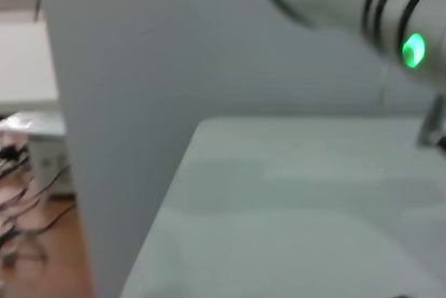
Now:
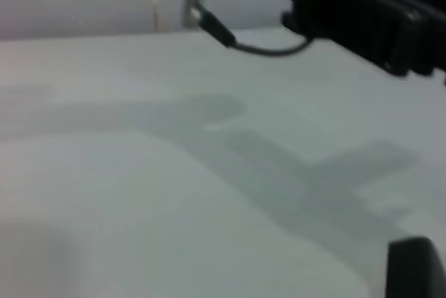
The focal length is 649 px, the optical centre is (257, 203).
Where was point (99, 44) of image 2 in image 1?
[326, 123]
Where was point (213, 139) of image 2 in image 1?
out of view
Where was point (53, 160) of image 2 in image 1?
[290, 239]
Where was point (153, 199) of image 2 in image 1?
[390, 293]
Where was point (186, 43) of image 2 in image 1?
[412, 127]
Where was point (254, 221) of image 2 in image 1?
out of view
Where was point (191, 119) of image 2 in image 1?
[423, 210]
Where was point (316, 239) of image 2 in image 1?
out of view
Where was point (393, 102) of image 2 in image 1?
out of view
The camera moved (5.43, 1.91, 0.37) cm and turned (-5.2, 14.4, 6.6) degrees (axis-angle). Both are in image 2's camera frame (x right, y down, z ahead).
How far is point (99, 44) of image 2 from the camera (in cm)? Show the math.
Match in image 1: (326, 123)
Lens distortion: small
Without the rotation = (326, 123) rotated by (5.2, -14.4, -6.6) degrees = (149, 63)
Parallax in x = 149 - 99 = 50 px
Pixels from centre = 149 - 257 = -108 px
Depth = (focal length · move right - pixels from centre · move ahead) / parallax = (649 · 5.43 - (-108) · 0.37) / 50 = (3524.07 - (-39.96)) / 50 = 3564.03 / 50 = 71.3 cm
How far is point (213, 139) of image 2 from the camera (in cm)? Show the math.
Match in image 1: out of view, so can't triangulate
Depth ≈ 54.0 cm
